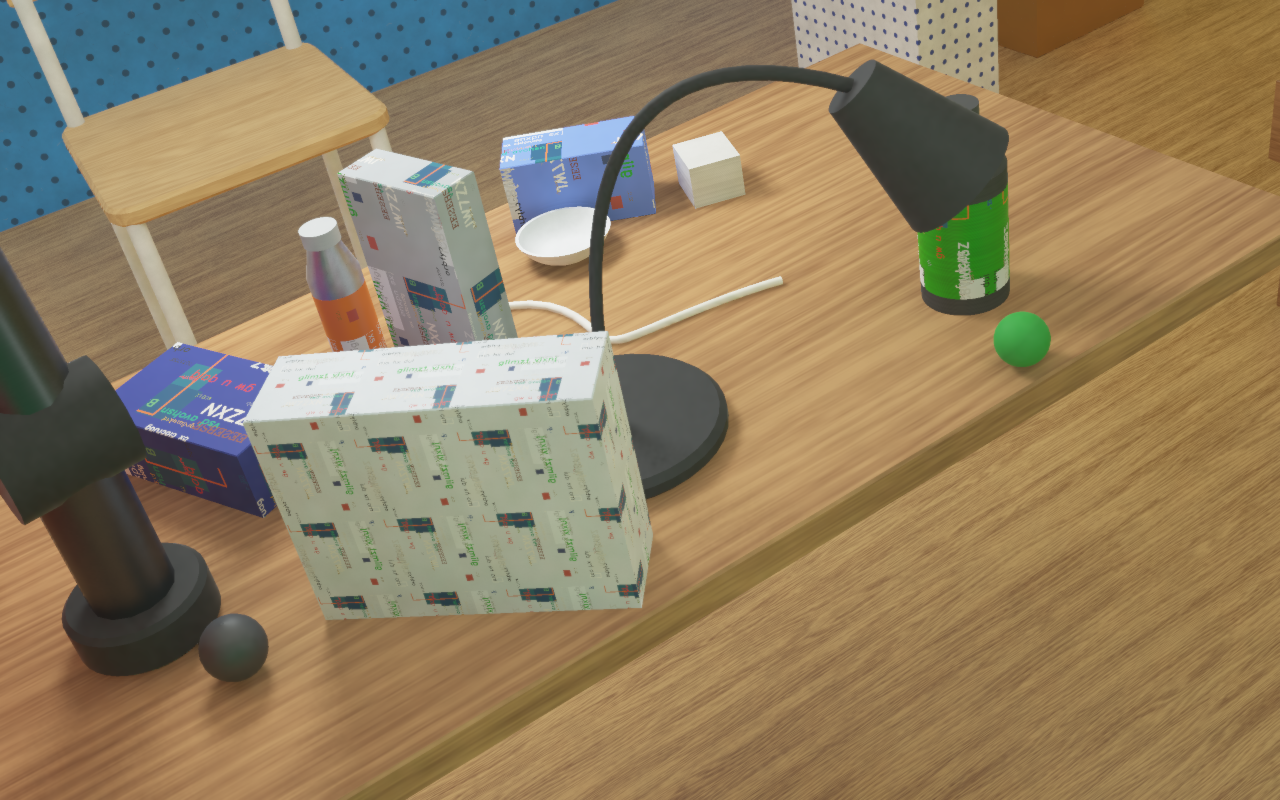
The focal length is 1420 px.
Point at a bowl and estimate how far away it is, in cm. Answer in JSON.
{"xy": [558, 236], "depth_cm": 128.6}
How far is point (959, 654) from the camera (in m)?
1.701
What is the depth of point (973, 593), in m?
1.776
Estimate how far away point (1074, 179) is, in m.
1.222
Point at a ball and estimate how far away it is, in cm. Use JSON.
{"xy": [1022, 339], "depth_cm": 99.9}
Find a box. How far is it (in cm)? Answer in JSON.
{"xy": [575, 171], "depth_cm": 127.1}
